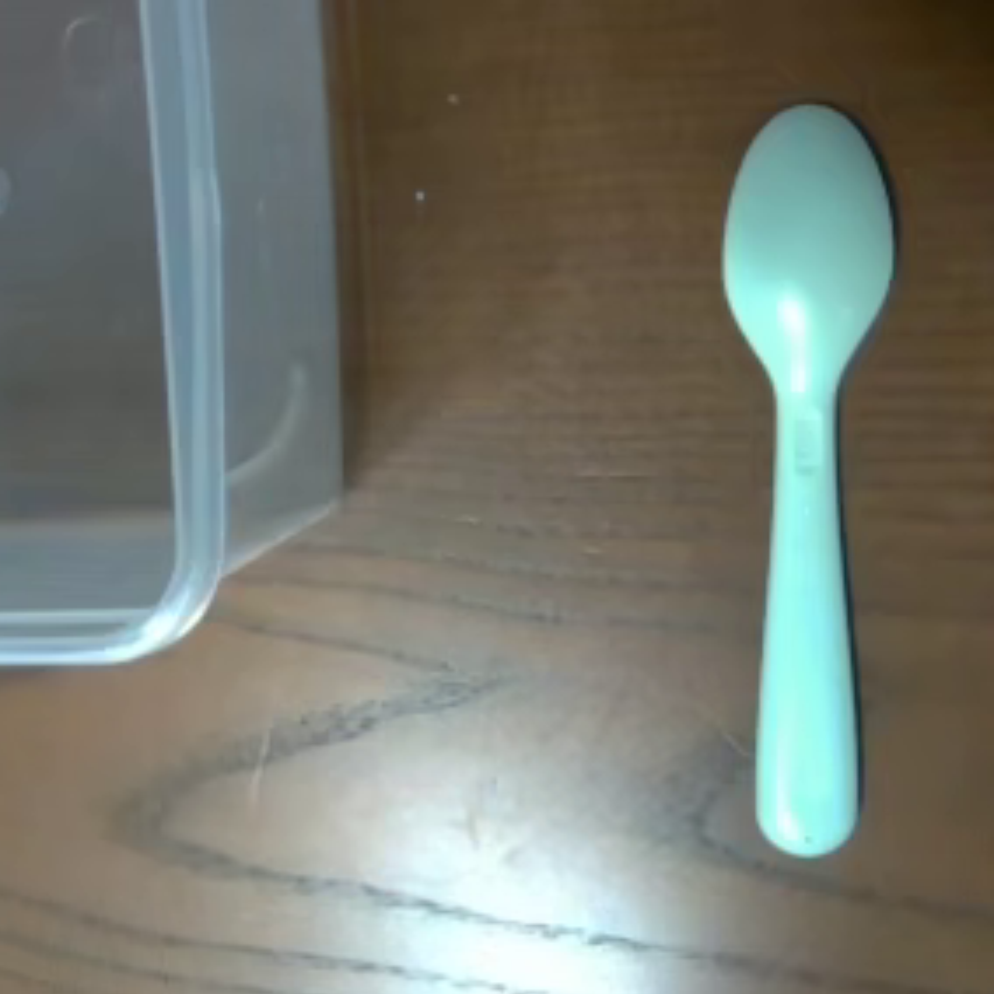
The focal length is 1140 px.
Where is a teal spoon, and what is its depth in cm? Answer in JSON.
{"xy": [813, 211], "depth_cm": 22.5}
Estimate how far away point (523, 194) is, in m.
0.245
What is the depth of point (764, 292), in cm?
22.9
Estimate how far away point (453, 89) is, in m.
0.244
